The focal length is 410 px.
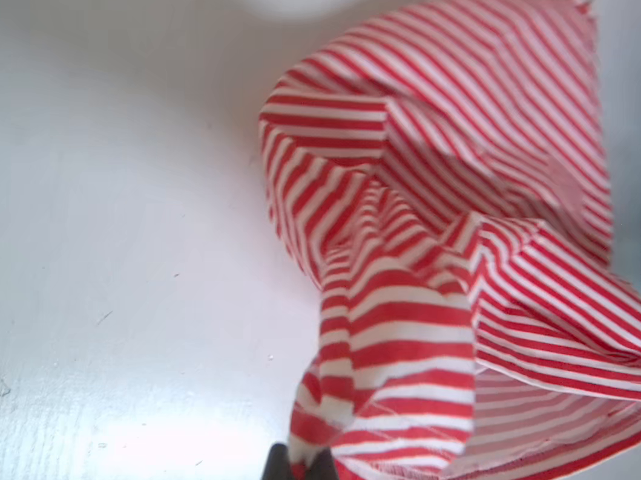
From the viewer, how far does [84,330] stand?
196 millimetres

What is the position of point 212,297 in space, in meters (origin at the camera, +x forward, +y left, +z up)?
(0.227, 0.062, -0.030)

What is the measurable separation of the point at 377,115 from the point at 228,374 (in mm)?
166

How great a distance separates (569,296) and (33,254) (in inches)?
12.14

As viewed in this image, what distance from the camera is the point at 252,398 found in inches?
9.77

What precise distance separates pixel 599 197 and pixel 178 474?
376 mm

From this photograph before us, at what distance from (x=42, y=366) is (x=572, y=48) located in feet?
1.26

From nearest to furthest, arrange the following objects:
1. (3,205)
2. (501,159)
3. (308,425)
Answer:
(308,425) → (3,205) → (501,159)

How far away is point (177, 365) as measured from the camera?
22.1cm

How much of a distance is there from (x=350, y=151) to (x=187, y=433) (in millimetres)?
177

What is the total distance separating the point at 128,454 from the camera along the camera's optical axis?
21.4 centimetres

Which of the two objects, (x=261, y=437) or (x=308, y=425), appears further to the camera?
(x=261, y=437)

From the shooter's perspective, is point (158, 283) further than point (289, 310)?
No

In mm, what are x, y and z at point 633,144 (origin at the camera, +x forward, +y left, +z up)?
(435, -322, 93)

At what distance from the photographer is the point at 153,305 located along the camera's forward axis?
211 mm

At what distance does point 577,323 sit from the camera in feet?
0.91

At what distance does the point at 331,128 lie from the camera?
0.22 metres

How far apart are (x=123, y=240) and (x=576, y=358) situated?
28.2 cm

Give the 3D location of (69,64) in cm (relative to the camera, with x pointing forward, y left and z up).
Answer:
(17.9, 11.5, 7.5)

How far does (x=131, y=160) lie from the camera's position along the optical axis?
197 millimetres

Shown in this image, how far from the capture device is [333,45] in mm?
231

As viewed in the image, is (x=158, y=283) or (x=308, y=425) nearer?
(x=308, y=425)

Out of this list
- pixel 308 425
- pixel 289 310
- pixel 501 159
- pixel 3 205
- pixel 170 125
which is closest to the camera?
pixel 308 425
